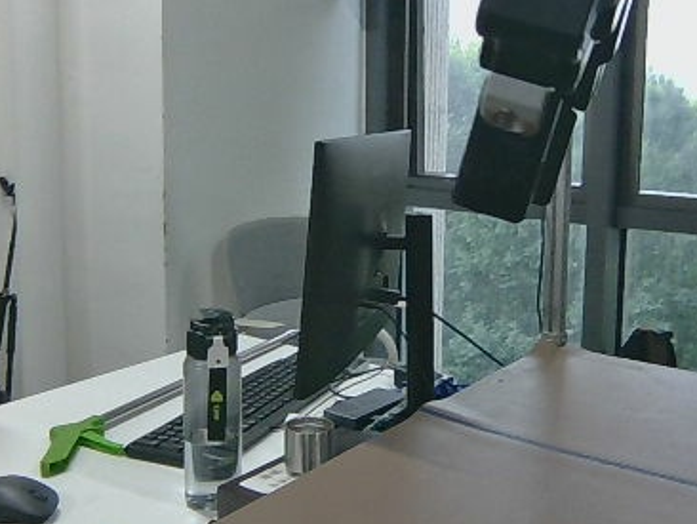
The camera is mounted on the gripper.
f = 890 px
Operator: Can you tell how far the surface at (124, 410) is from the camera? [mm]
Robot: The depth is 1395 mm.
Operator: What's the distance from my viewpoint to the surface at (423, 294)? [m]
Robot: Approximately 1.252 m.
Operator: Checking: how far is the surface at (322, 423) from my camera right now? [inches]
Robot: Its depth is about 42.0 in.
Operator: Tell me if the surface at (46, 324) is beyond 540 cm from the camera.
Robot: No.
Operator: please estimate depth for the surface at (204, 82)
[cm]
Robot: The surface at (204, 82) sits about 246.9 cm away.
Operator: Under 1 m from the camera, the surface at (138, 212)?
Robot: No.
